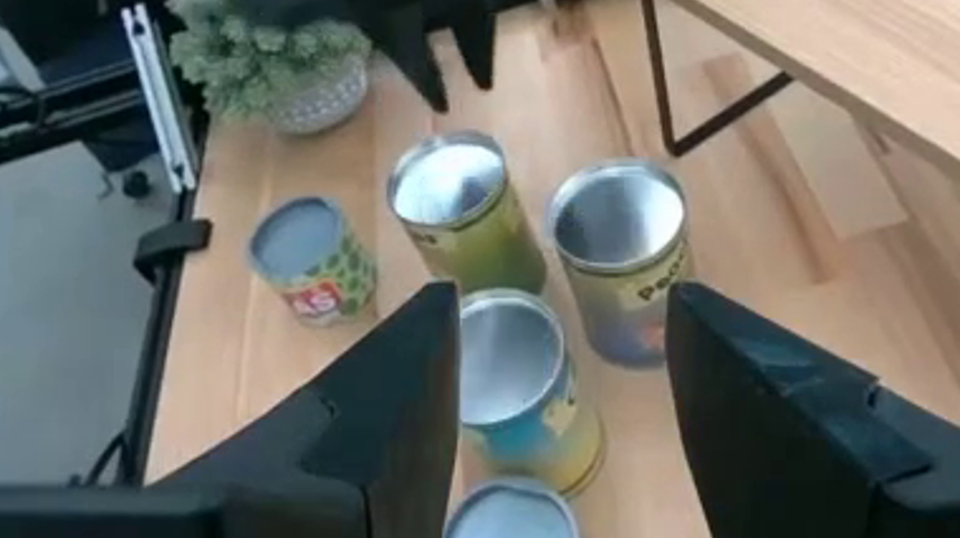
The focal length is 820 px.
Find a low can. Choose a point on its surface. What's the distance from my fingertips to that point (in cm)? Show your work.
Where the fingertips would meet: at (577, 309), depth ~ 10.9 cm
Low can: at (534, 428), depth ~ 35.6 cm
Forward = object depth - fingertip depth = 35.6 - 10.9 = 24.7 cm
Right of the fingertips ~ 0.5 cm
Down from the fingertips ~ 9.3 cm
Distance = sqrt(forward**2 + right**2 + down**2) = sqrt(24.7**2 + 0.5**2 + 9.3**2) = 26.4 cm
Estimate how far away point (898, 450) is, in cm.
6.2
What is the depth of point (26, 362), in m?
1.71
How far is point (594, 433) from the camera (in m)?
0.41
